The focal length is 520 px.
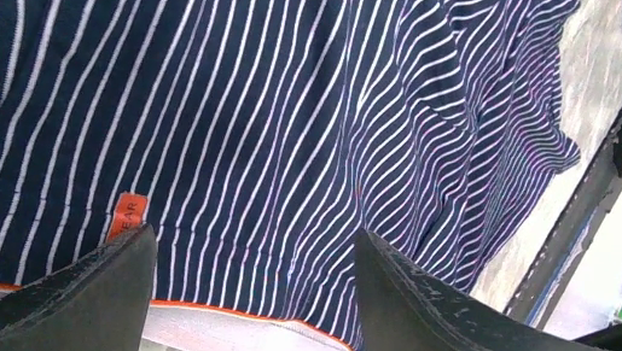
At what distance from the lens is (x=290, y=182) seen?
185 millimetres

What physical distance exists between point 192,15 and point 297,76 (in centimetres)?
4.5

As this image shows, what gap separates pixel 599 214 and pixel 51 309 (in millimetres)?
573

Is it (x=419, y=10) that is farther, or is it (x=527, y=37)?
(x=527, y=37)

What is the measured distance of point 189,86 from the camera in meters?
0.14

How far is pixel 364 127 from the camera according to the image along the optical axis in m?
0.20

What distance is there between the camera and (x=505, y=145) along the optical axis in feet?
1.01

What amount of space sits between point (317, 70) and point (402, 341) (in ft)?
0.34

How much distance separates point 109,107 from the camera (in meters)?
0.13

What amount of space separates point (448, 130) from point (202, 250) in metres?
0.14

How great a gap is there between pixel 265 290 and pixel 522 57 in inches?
7.58

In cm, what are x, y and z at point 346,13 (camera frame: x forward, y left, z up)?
(17.2, -1.1, 5.3)

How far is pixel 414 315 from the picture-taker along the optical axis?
86 mm

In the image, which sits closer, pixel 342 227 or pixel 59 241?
pixel 59 241

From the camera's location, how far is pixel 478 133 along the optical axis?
27.8 cm

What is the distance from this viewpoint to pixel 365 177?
21.9cm

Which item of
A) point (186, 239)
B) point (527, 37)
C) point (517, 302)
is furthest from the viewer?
point (517, 302)

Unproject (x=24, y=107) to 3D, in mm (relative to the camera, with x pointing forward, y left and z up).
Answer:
(113, 65, 15)

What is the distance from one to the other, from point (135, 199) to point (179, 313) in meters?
0.05

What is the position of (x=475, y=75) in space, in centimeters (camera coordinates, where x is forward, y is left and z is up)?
(25.4, -7.8, 4.8)

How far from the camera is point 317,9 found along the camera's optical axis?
16.7 cm

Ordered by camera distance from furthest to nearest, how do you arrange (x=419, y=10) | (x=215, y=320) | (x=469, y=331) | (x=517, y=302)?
1. (x=517, y=302)
2. (x=419, y=10)
3. (x=215, y=320)
4. (x=469, y=331)

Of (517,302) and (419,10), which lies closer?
(419,10)
